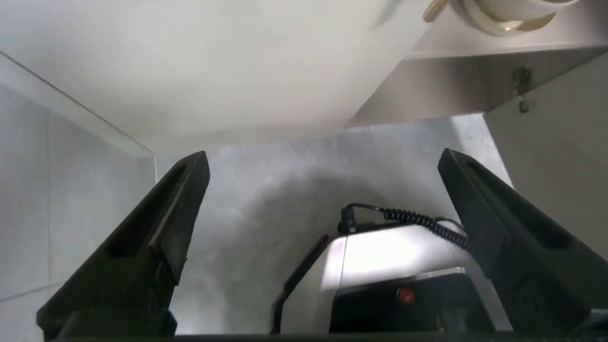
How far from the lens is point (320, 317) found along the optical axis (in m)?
0.514

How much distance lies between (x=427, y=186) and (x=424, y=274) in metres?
0.339

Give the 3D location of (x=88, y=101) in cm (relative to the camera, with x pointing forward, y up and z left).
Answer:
(33.9, 8.1, 23.2)

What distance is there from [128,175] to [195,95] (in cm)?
31.8

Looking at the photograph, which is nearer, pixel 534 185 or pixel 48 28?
pixel 48 28

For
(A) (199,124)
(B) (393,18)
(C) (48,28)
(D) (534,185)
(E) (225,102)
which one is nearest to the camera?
(C) (48,28)

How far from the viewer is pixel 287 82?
0.374 meters

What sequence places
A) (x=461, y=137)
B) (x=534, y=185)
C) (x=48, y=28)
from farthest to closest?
1. (x=461, y=137)
2. (x=534, y=185)
3. (x=48, y=28)

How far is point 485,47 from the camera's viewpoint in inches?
16.79

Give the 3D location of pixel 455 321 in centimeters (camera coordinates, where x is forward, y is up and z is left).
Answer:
(55.3, -26.5, -27.9)

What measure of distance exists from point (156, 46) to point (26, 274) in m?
0.302

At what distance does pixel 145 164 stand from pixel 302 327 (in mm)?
460

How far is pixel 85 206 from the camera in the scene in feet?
1.507

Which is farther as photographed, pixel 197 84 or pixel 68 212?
pixel 68 212

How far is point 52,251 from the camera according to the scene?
390 mm

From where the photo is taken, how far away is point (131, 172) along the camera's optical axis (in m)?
0.605

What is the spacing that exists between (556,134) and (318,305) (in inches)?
21.94

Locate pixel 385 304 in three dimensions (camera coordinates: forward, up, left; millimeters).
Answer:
(533, -224, -146)

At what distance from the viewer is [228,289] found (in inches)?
29.02

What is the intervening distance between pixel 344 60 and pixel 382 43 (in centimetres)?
4.4

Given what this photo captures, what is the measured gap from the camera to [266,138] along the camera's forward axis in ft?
2.002

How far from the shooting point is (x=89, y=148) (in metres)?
0.456
